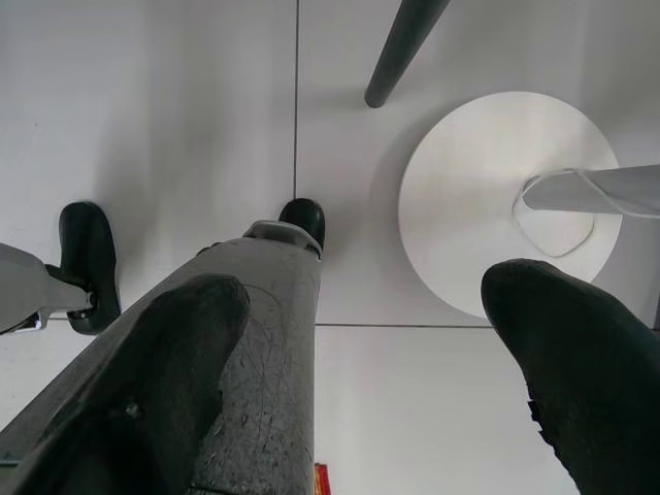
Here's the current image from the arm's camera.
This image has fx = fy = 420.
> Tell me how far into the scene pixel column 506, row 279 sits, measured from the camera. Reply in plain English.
I'd say 3.8 inches.
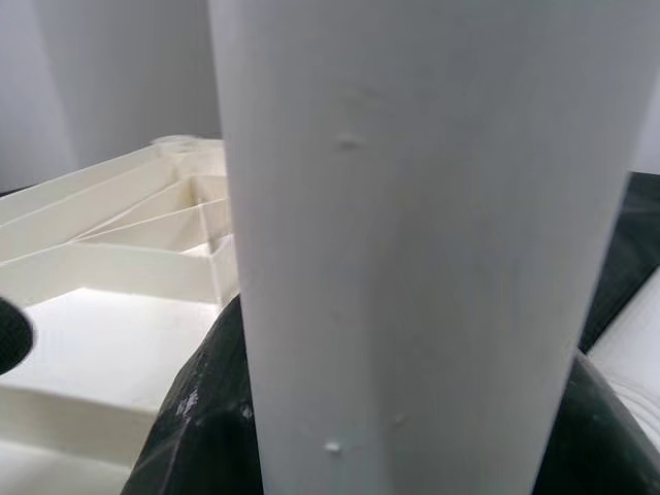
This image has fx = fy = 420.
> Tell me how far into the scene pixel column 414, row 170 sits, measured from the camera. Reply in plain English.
I'd say 1.9 inches.
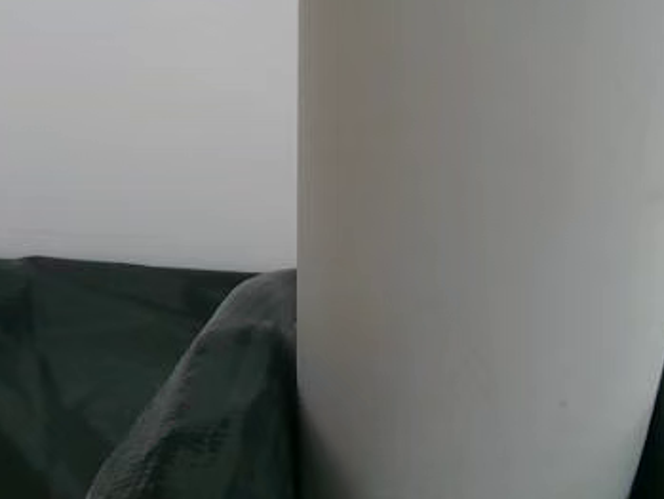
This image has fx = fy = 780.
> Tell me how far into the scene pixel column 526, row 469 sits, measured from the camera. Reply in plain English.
I'd say 2.4 inches.
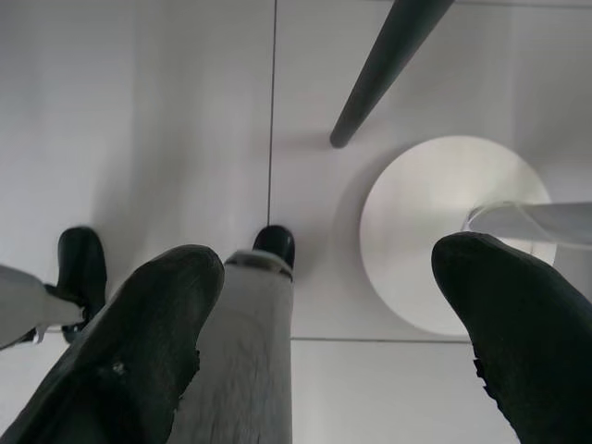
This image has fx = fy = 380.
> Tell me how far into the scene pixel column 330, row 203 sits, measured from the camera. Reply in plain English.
I'd say 24.3 inches.
